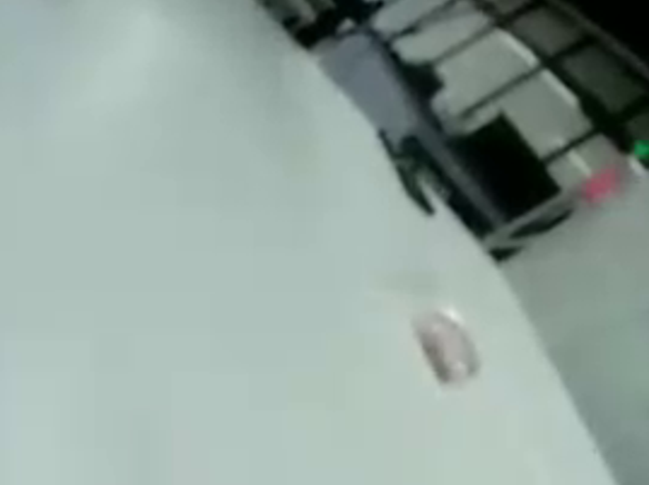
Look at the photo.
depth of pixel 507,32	15 ft
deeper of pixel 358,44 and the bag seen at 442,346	pixel 358,44
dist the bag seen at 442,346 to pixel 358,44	9 ft
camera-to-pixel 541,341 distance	9 ft
